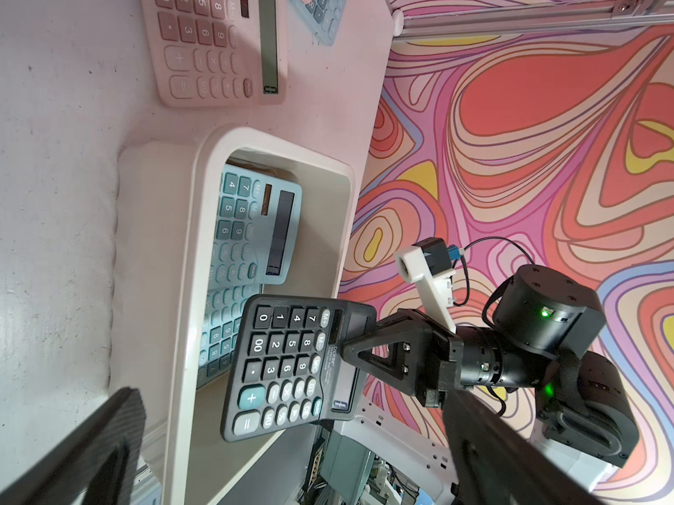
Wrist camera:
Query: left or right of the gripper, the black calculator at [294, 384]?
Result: left
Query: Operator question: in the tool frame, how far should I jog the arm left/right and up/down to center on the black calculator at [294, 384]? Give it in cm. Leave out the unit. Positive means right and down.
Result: [-1.4, 15.6]
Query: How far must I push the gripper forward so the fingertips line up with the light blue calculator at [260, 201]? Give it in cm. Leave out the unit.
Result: 23.8
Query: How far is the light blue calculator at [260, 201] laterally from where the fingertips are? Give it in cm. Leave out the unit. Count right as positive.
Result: -5.3
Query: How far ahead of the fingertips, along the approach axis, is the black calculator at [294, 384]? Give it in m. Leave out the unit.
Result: 0.132
